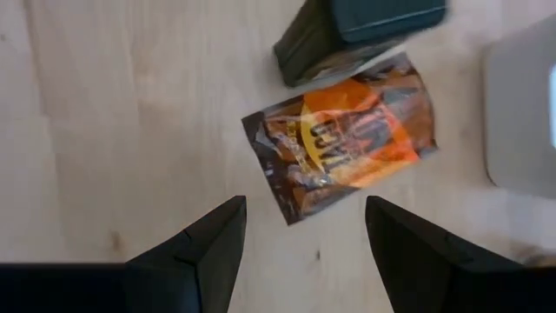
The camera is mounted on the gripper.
1. Compared with the jaws, is the dark green boxy tin at (x=342, y=30) on the left or the right?
right
2. Give me the side offset to the orange-brown taco packet at (x=342, y=135), measured from the fingertips. In mm, please. Roughly is fine. Count right as positive.
31
